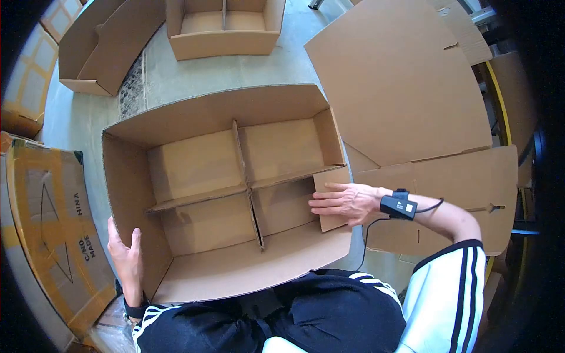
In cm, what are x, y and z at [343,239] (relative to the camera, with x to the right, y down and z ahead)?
(16.3, 15.0, 36.2)

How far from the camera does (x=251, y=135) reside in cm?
46.8

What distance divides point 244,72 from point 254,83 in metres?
0.048

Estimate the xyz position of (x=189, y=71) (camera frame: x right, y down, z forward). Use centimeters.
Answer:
(-24.5, -30.8, 44.5)

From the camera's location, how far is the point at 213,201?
1.449 ft

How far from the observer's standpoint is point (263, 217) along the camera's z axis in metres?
0.469

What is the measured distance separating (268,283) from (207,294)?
108 millimetres

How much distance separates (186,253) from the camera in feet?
1.350

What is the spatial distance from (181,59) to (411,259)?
4.420 ft

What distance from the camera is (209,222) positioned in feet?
1.429

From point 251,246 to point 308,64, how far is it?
608 millimetres

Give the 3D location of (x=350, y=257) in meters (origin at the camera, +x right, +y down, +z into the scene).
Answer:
(0.292, 0.310, 0.562)

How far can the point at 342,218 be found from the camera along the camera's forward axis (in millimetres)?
392

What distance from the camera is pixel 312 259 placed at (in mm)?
319

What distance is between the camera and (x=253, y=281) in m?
0.280

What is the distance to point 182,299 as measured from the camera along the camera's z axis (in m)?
0.229

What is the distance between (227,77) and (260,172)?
0.300 m

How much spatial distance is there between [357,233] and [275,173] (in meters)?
0.389
